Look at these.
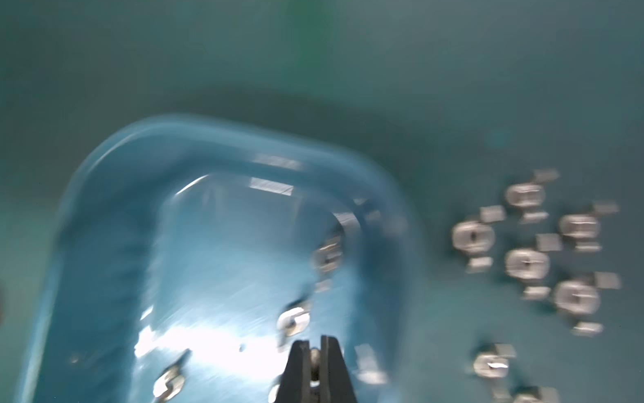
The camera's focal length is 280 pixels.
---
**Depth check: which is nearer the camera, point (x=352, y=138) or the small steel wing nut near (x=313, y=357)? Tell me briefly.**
I'd say the small steel wing nut near (x=313, y=357).

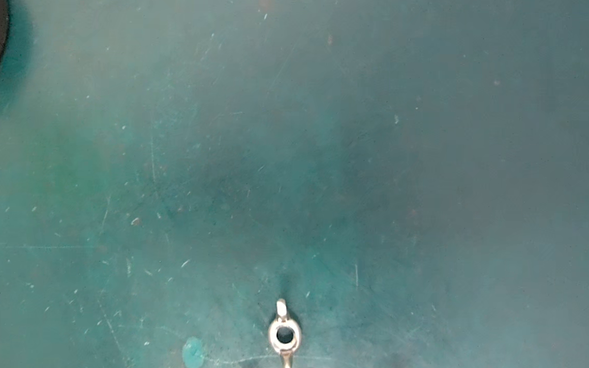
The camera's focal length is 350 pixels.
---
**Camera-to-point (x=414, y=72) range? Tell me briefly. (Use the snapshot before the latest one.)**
It's 0.214 m away.

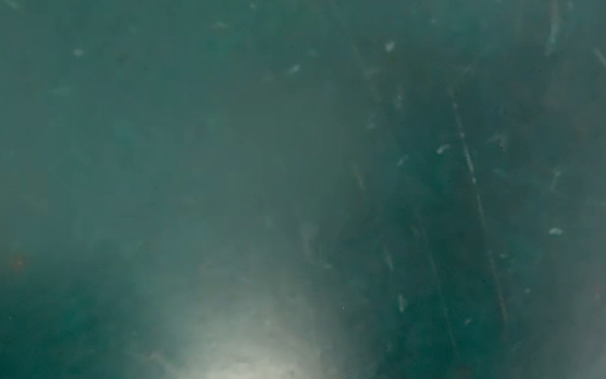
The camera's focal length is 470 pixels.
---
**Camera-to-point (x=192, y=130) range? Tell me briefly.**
The camera is 0.107 m from point (x=192, y=130).

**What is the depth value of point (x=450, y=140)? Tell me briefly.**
That's 0.096 m.

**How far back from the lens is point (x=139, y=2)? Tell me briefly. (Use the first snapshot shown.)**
The depth is 0.195 m.

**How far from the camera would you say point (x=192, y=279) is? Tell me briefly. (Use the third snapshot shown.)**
Roughly 0.108 m from the viewpoint.

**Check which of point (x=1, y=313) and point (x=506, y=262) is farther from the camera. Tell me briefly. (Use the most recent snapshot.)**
Point (x=1, y=313) is deeper.

